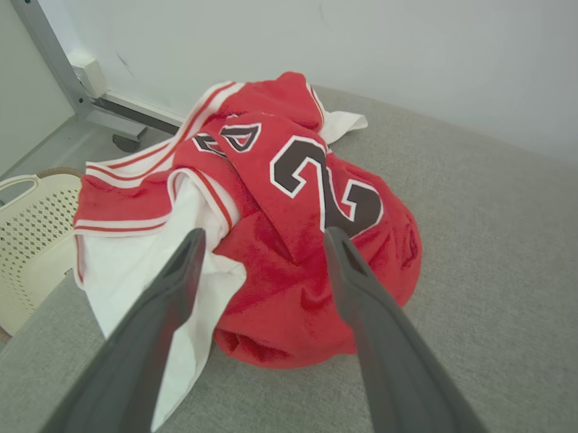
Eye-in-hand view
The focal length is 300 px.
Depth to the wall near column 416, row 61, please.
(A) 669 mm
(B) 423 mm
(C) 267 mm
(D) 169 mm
(B)
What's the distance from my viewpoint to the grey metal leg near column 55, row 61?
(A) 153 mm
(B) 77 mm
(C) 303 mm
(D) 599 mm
(D)
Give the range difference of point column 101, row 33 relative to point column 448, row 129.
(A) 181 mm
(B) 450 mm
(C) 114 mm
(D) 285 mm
(D)
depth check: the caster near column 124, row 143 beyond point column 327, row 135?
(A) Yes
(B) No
(A)
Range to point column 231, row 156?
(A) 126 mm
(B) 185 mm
(B)
